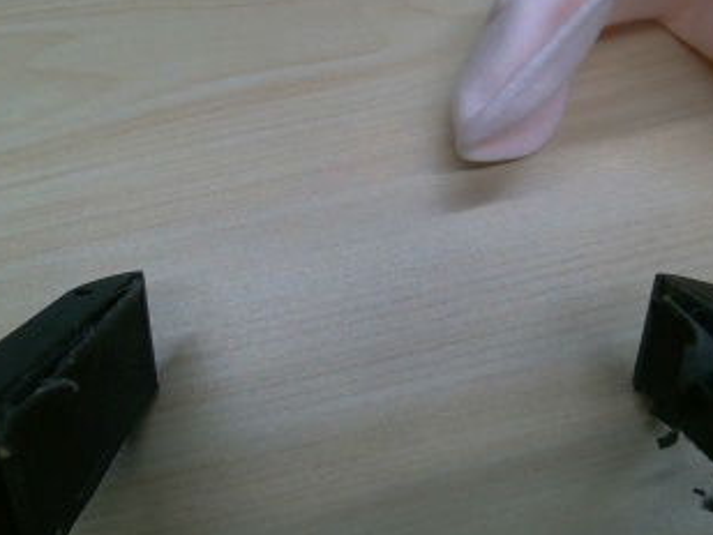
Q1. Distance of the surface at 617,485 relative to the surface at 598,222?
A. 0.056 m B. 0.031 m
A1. A

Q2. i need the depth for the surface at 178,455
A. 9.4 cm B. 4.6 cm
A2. A

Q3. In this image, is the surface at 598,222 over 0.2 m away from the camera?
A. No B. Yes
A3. A

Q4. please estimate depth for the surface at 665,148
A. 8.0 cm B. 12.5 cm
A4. B

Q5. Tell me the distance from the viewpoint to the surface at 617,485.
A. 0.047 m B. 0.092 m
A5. B

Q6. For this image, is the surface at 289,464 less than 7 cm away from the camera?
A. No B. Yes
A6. A

